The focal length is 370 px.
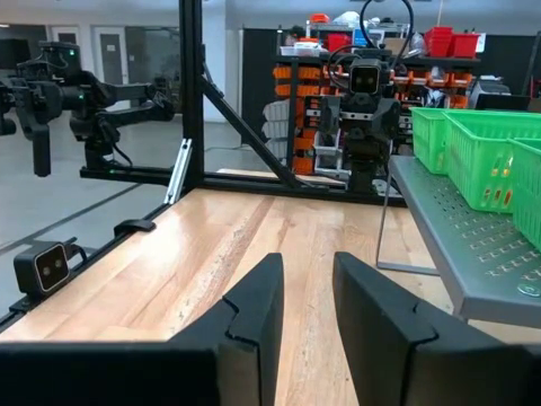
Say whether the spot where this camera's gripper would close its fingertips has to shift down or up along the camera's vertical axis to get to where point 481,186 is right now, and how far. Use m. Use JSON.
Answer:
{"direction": "up", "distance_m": 0.030}

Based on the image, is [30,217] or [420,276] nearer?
[420,276]

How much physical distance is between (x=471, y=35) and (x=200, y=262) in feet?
6.941

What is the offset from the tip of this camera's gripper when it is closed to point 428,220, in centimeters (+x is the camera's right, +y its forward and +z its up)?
(9.8, 14.1, 0.7)

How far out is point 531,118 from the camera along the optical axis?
1.126 feet

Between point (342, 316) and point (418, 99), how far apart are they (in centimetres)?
221.3

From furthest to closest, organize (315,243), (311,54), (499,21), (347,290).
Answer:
(499,21)
(311,54)
(315,243)
(347,290)

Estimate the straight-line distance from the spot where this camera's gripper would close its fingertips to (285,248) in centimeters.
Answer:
43.8

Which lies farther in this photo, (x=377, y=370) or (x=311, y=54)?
(x=311, y=54)

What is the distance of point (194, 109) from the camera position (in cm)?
74.0

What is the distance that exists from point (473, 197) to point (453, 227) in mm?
45

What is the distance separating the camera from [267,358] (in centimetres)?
6.8

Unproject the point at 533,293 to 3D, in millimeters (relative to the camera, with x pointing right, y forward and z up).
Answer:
(119, 163, -41)

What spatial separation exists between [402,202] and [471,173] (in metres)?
0.497

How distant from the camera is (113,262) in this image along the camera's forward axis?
480mm

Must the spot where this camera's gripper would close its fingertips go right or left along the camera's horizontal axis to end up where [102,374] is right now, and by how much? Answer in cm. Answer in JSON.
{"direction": "left", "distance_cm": 2.7}

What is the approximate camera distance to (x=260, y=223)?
2.054ft

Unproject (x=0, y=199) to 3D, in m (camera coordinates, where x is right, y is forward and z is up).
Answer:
(-2.017, 2.700, 0.029)

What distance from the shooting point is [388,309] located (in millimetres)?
69

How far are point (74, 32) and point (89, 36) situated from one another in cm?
17.5

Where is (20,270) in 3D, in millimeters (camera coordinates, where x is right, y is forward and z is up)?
(-263, 380, -71)

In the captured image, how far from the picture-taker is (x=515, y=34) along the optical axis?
11.558 ft

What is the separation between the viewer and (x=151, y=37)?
413.9cm

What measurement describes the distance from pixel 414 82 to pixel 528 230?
6.762ft

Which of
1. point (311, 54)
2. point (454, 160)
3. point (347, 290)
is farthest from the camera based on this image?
point (311, 54)

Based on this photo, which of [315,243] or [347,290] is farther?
[315,243]

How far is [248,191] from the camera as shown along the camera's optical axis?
2.518ft
